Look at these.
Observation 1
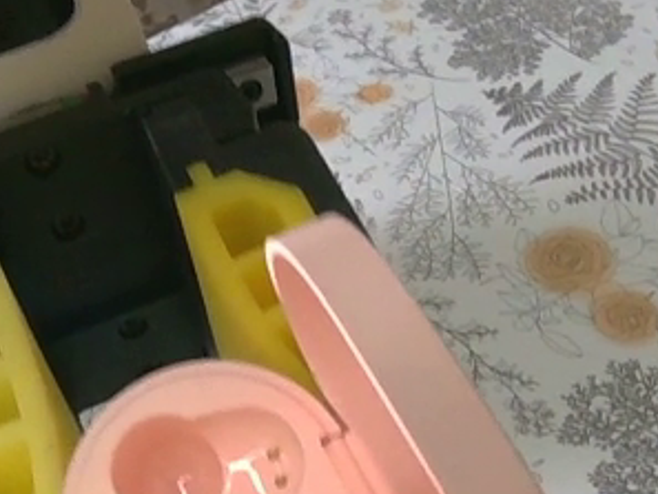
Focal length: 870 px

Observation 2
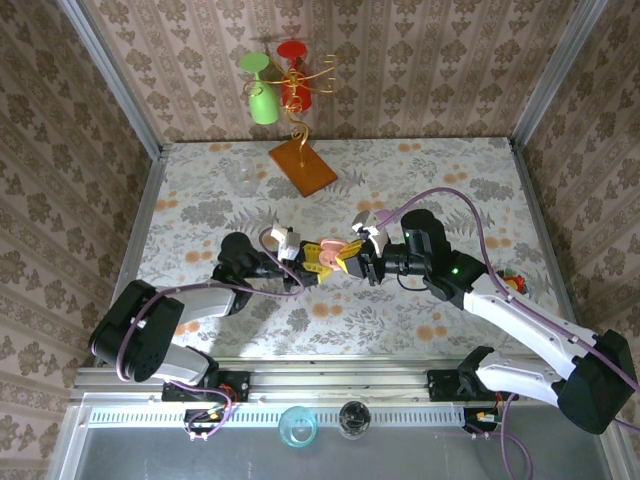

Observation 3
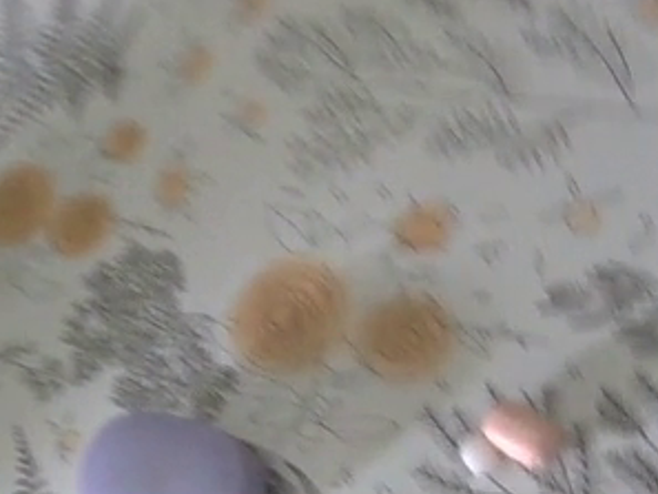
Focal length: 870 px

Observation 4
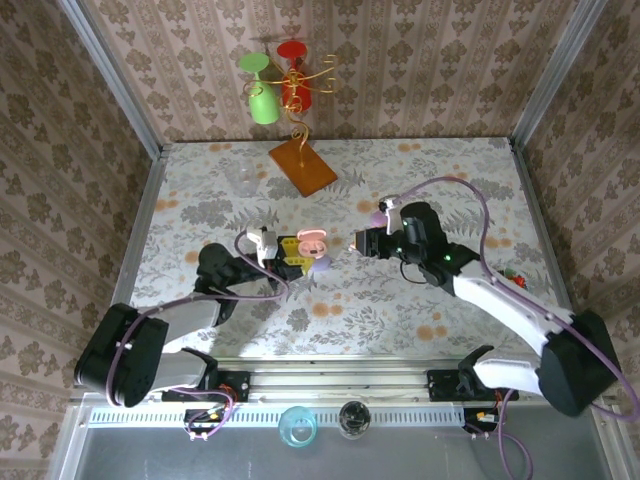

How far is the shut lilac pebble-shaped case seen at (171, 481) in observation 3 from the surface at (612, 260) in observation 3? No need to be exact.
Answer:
about 15 centimetres
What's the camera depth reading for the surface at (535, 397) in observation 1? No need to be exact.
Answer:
about 37 centimetres
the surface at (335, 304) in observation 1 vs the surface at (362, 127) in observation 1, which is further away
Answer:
the surface at (362, 127) in observation 1
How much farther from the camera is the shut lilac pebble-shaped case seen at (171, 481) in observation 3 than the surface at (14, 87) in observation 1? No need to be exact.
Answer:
9 centimetres
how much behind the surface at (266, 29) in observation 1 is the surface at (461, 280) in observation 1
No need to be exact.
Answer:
about 25 centimetres
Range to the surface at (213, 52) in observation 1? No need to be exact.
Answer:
about 17 centimetres
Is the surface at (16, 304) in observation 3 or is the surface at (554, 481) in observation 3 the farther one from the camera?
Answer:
the surface at (16, 304) in observation 3
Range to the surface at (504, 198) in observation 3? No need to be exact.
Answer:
about 28 centimetres
